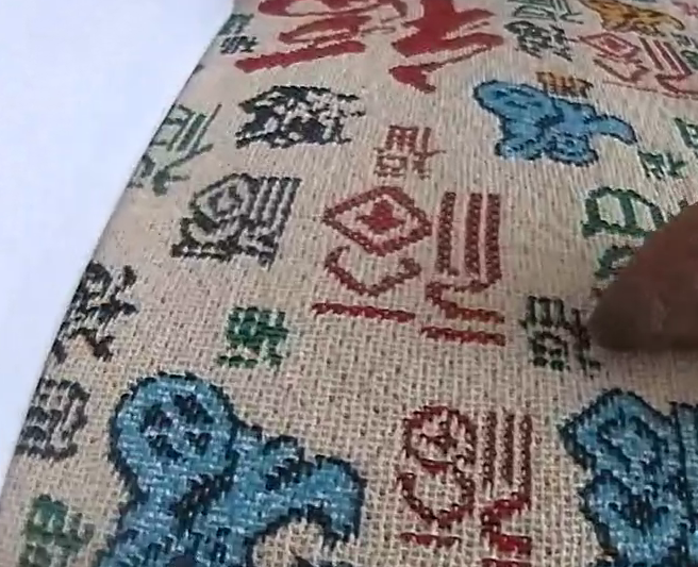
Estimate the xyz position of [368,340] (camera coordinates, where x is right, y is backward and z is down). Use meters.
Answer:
(0.005, -0.161, 0.014)

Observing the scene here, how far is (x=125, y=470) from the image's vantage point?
137 millimetres

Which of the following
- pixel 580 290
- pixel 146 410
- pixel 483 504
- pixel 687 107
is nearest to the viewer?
pixel 483 504

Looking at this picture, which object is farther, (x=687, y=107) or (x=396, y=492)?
(x=687, y=107)

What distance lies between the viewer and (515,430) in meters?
0.14

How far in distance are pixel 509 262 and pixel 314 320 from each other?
57 millimetres

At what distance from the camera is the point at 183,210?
0.668ft

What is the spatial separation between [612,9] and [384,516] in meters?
0.32

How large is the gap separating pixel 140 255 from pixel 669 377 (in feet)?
0.49

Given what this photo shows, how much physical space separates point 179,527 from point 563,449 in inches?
3.35

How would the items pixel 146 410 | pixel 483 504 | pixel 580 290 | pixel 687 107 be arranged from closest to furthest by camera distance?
1. pixel 483 504
2. pixel 146 410
3. pixel 580 290
4. pixel 687 107

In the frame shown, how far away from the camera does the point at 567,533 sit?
0.12 m

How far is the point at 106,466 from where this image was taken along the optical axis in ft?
0.46

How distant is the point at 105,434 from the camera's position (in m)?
0.14

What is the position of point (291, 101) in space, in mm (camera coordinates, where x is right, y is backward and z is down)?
(-23, -248, -71)

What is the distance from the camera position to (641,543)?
118 millimetres

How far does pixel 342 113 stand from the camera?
0.787ft

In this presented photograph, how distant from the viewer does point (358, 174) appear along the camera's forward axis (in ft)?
0.69

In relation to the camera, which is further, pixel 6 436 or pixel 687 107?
pixel 687 107

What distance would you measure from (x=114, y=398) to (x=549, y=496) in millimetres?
104

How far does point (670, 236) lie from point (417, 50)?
0.17 meters

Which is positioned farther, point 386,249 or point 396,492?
point 386,249

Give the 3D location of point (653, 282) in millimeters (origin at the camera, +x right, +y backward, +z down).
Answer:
(70, -142, -2)
